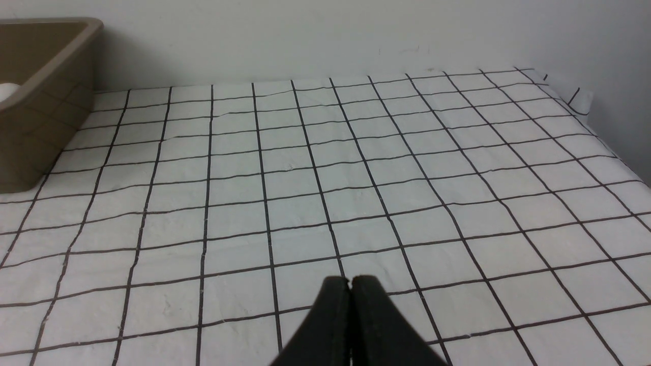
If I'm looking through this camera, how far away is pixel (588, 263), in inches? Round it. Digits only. 13
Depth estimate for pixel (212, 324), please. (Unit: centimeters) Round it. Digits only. 29
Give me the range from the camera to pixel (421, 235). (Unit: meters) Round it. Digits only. 0.35
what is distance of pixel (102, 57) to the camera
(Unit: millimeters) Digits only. 530
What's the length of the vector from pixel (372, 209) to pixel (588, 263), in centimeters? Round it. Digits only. 16
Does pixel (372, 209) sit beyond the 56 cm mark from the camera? no
